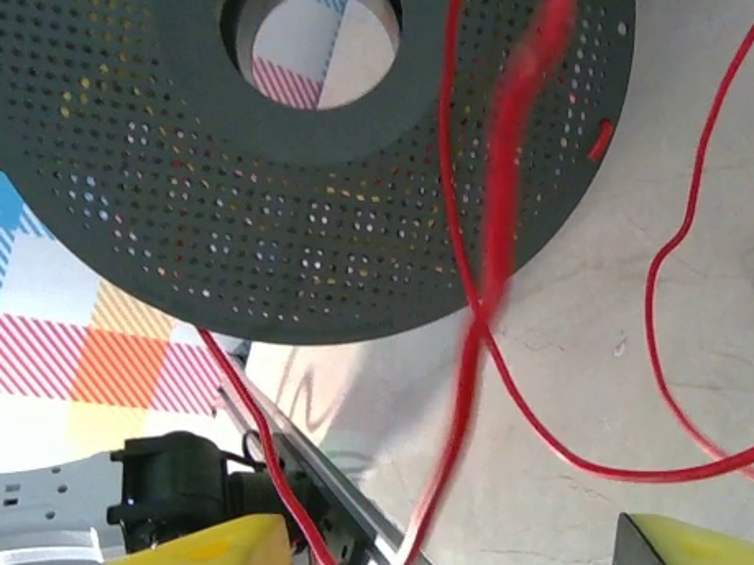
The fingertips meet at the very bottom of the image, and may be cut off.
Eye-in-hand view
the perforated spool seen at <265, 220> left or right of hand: left
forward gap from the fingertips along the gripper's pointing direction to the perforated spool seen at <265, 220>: 114mm
